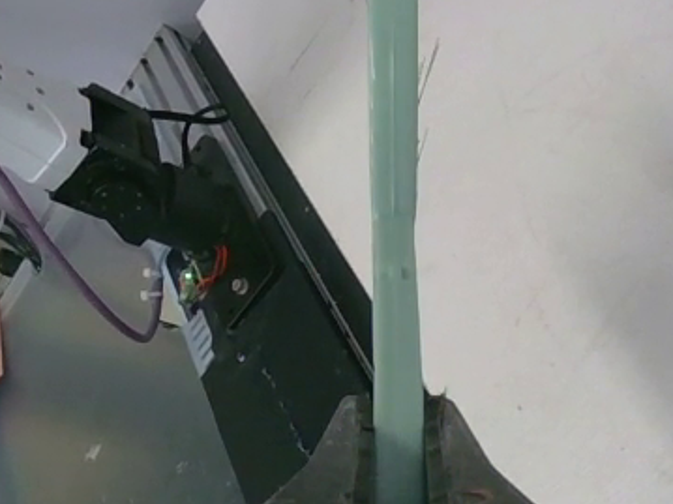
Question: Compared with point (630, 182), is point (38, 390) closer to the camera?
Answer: no

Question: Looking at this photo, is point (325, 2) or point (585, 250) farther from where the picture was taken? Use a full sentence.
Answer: Of point (325, 2) and point (585, 250), the more distant from the viewpoint is point (325, 2).

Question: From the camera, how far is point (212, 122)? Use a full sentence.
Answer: Seen from the camera, point (212, 122) lies at a depth of 0.740 metres.

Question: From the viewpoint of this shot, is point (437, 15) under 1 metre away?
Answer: yes

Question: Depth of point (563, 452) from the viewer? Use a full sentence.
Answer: The image puts point (563, 452) at a depth of 0.394 metres.

